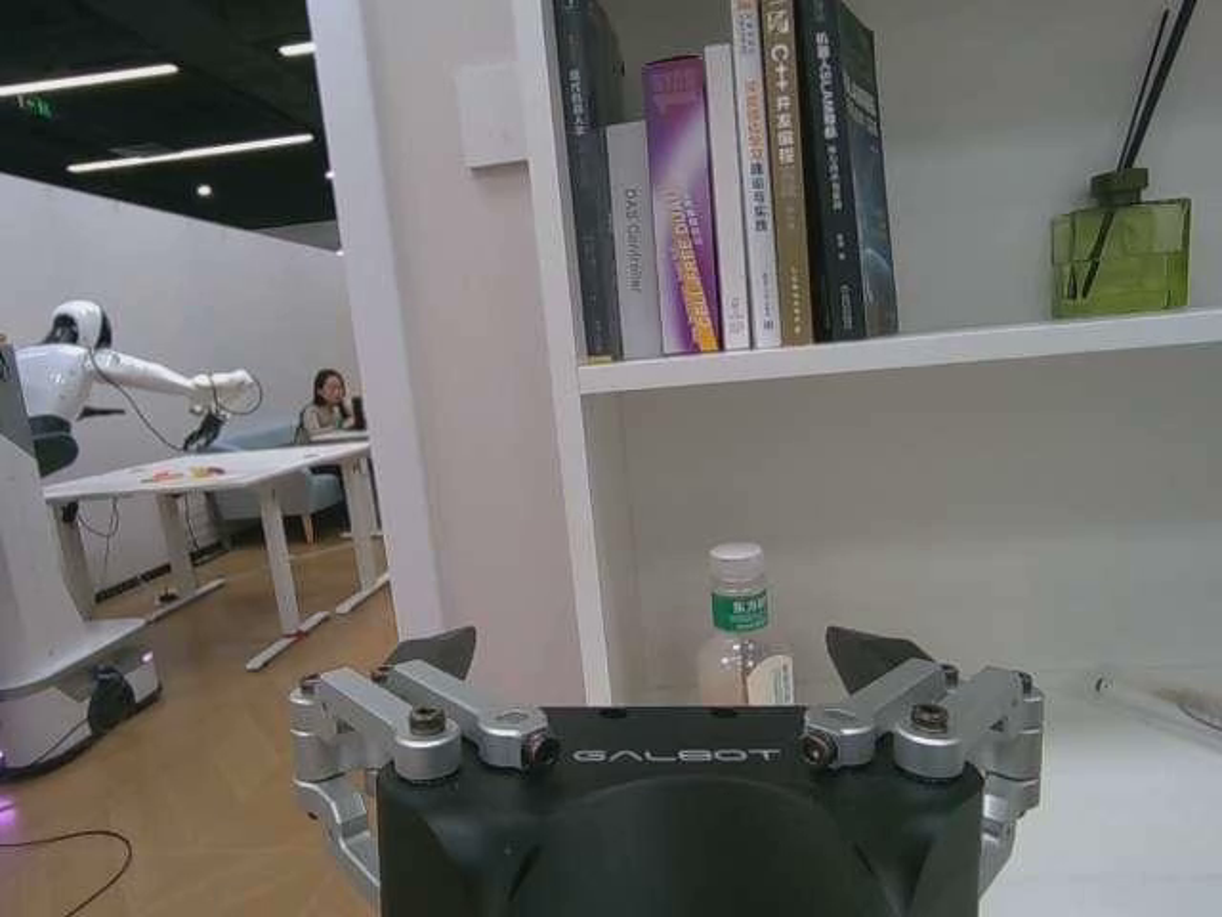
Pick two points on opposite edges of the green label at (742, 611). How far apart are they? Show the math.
Actual size ≈ 3.8 cm
Edge pixels: (712, 613), (766, 610)
Apparent size = √((766 − 712)² + (613 − 610)²) = 54 px
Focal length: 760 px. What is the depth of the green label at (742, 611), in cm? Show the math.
Depth = focal length × actual size ÷ apparent size = 760 × 3.8 ÷ 54 = 53.5 cm
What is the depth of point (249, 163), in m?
5.67
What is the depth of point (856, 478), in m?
0.72
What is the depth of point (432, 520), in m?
0.78
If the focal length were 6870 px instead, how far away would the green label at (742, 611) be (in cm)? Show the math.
Depth = focal length × actual size ÷ apparent size = 6870 × 3.8 ÷ 54 = 483.4 cm
